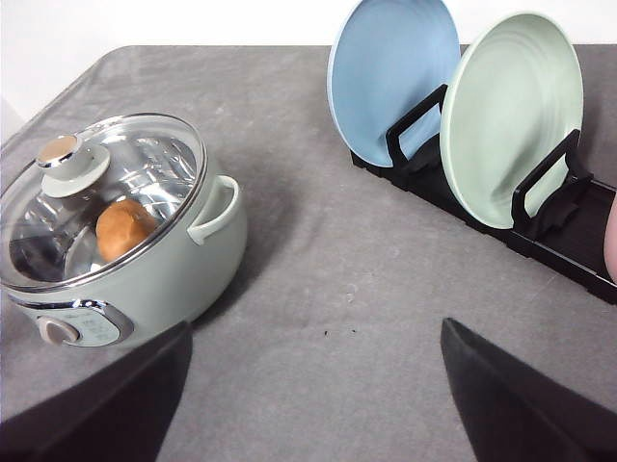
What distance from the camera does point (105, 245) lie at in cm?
45.4

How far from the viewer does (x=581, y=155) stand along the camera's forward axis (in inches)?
19.96

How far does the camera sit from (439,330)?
1.354 feet

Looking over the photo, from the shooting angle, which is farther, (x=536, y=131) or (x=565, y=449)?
(x=536, y=131)

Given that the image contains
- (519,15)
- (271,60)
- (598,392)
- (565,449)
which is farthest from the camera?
(271,60)

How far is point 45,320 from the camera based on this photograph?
0.399 metres

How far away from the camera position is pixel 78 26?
1.035 m

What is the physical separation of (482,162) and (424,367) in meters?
0.205

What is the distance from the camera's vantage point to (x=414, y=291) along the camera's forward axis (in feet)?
1.460

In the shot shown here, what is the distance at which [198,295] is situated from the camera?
0.442m

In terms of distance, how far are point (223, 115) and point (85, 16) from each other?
54.8 centimetres

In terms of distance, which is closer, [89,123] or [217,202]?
[217,202]

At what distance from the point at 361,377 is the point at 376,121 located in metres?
0.296

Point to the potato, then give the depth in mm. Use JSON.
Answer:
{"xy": [123, 228], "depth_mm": 457}

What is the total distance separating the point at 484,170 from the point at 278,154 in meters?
0.307

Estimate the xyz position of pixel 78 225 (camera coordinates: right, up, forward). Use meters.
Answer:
(-0.295, 0.005, 0.543)

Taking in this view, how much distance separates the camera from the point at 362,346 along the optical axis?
41.7cm

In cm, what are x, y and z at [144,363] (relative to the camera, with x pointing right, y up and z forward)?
(-3.8, -3.0, 9.7)
